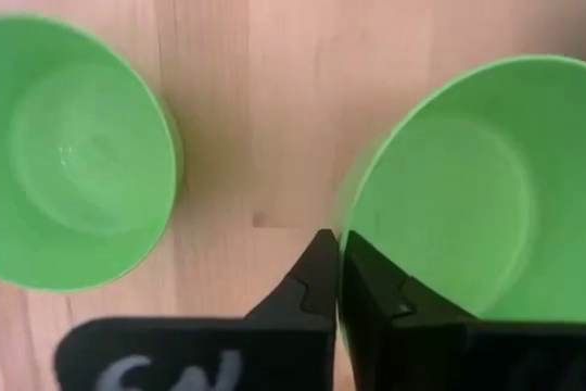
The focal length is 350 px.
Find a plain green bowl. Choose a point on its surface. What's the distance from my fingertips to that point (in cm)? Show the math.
Where the fingertips would meet: pixel (337, 256), depth ~ 10.9 cm
Plain green bowl: pixel (71, 161), depth ~ 19.7 cm
Forward = object depth - fingertip depth = 19.7 - 10.9 = 8.8 cm
Right of the fingertips ~ -14.2 cm
Down from the fingertips ~ -3.8 cm
Straight-line distance = sqrt(forward**2 + right**2 + down**2) = sqrt(8.8**2 + (-14.2)**2 + (-3.8)**2) = 17.1 cm
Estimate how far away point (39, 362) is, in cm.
23.0
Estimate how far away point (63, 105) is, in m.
0.189
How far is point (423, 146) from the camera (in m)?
0.143
